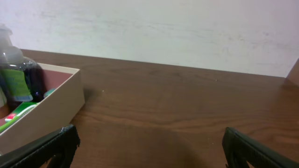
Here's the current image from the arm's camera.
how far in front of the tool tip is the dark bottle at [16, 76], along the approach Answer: 0.203 meters ahead.
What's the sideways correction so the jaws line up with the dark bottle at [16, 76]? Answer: Approximately 0.262 meters left.
